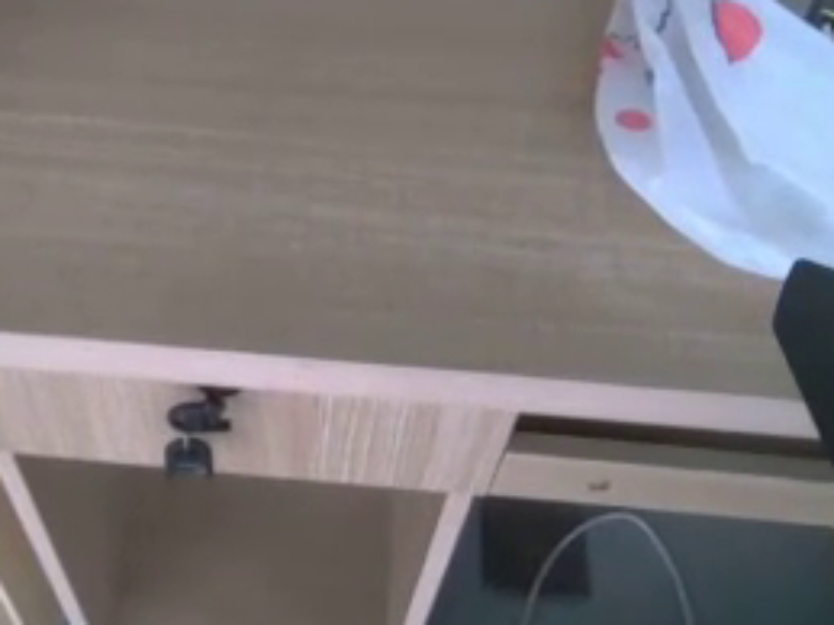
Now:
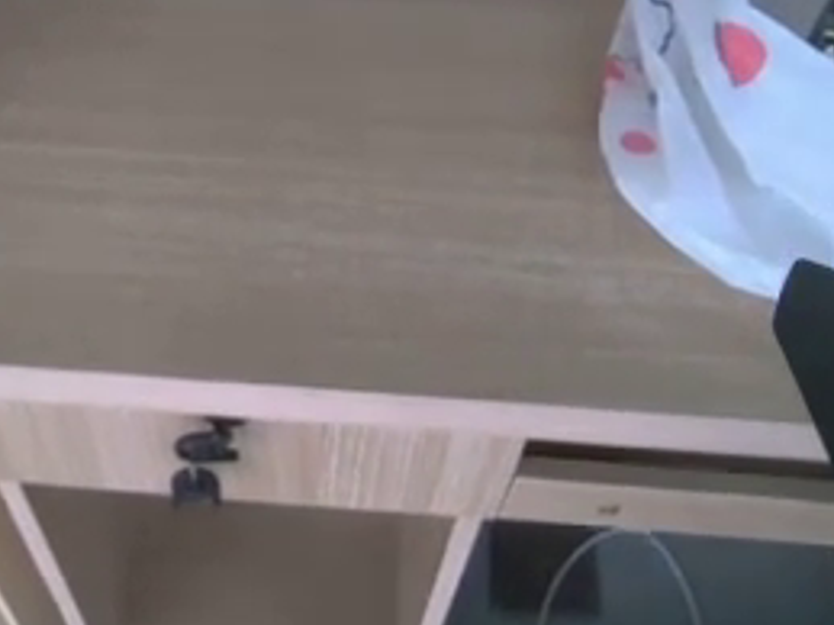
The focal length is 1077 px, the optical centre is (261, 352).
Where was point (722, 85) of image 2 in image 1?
[718, 62]
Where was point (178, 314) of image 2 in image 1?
[174, 283]
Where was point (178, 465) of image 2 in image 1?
[172, 436]
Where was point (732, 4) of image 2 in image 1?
out of view
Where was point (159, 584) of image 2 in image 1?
[151, 562]
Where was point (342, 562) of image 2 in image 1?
[334, 543]
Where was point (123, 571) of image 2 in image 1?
[116, 549]
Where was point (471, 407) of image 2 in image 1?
[464, 379]
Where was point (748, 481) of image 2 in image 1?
[738, 459]
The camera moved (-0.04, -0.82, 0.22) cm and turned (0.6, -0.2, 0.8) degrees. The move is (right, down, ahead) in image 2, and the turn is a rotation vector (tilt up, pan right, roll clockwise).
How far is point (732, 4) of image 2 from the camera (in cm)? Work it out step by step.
In image 1: out of view, so can't triangulate
Estimated depth: about 42.7 cm
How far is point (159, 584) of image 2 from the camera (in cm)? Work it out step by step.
In image 1: (151, 562)
Lens distortion: small
With the camera's turn undone = (151, 562) rotated by (-0.6, 0.2, -0.8) degrees = (158, 575)
Shift in y = 575 - 584 = -9 px, too small to triangulate
Estimated depth: about 98.7 cm
